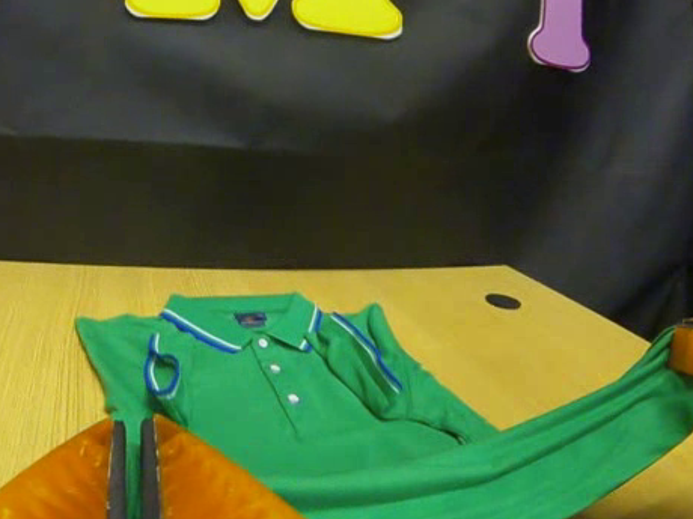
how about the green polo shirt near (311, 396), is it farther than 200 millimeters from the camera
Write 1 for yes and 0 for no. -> 1
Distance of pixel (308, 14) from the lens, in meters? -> 0.526 meters.
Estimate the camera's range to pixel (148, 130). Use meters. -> 0.485 meters.
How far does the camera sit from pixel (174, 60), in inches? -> 18.7 inches.
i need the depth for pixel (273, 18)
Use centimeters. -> 51.3 centimeters.
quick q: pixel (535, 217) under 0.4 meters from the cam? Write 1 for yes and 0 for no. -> 0
